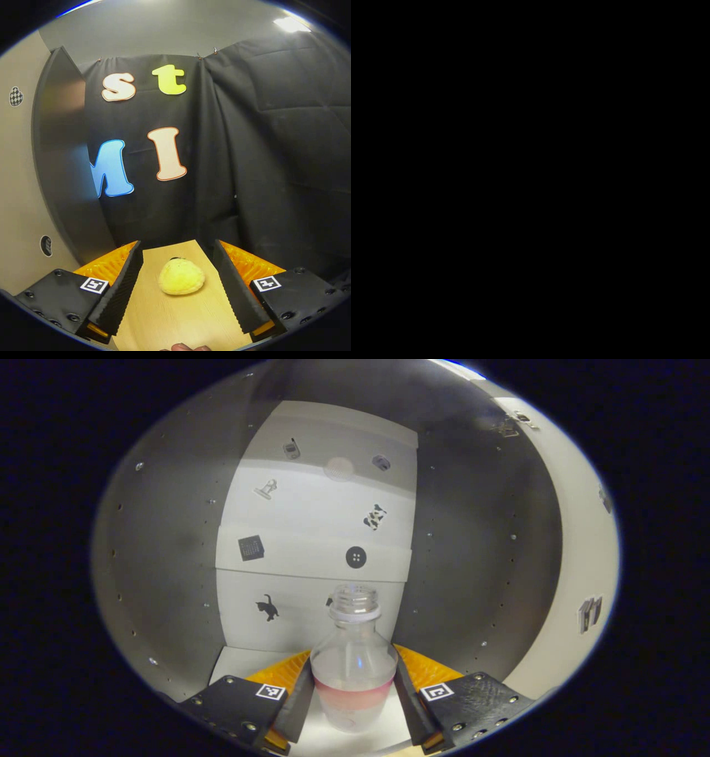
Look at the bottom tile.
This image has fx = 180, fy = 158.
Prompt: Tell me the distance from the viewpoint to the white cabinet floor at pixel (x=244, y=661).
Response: Looks like 21.7 cm.

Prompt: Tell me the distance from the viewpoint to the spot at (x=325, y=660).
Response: Looks like 9.4 cm.

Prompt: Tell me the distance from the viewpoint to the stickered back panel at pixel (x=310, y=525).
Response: Looks like 28.8 cm.

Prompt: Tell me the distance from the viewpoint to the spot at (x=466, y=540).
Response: Looks like 23.5 cm.

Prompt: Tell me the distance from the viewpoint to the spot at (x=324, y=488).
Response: Looks like 29.1 cm.

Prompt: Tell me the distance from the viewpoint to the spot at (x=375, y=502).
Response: Looks like 33.1 cm.

